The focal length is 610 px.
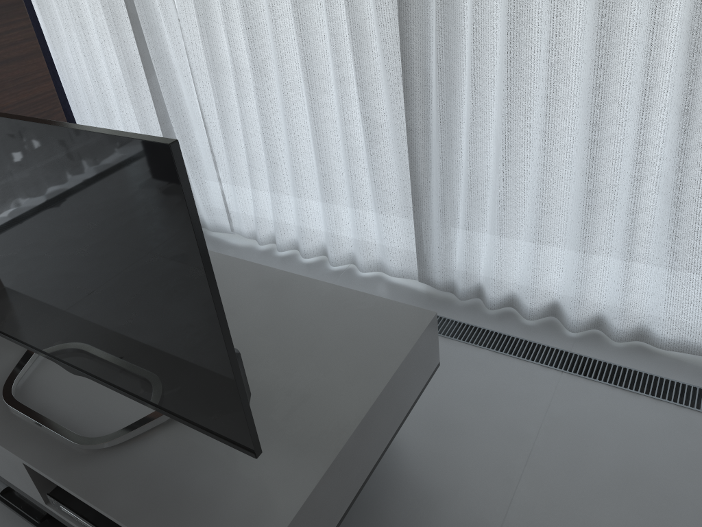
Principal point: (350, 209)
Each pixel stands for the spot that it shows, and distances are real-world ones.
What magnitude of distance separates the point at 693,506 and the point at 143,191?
1669mm

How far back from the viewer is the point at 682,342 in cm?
210

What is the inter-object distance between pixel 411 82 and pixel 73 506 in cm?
163

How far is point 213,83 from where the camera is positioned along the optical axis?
267 cm

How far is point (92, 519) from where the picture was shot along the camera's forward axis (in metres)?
1.40

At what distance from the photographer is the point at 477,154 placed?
2.17 m

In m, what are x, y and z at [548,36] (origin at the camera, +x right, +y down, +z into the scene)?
(0.60, -0.53, 1.84)

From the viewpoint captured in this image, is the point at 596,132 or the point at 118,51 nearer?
the point at 596,132

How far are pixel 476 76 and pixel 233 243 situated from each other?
1.66 m

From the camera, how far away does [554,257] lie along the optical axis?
87.9 inches

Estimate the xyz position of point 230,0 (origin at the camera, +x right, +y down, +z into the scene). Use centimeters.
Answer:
(-49, -85, 248)

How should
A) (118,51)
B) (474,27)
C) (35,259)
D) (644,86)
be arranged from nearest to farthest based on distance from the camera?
(35,259)
(644,86)
(474,27)
(118,51)

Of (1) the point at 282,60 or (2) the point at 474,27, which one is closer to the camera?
(2) the point at 474,27

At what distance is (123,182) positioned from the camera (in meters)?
1.02

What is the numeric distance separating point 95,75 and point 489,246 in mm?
2171

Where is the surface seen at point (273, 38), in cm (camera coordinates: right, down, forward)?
(-31, -68, 242)

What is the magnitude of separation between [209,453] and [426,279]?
1397 millimetres

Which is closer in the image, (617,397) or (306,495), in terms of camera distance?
(306,495)

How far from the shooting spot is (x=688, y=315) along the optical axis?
80.5 inches

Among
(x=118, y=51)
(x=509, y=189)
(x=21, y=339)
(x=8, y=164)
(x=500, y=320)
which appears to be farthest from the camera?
(x=118, y=51)

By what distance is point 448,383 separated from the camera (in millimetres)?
2148

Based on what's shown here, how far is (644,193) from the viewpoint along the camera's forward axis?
75.9 inches

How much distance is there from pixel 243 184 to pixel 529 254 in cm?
141
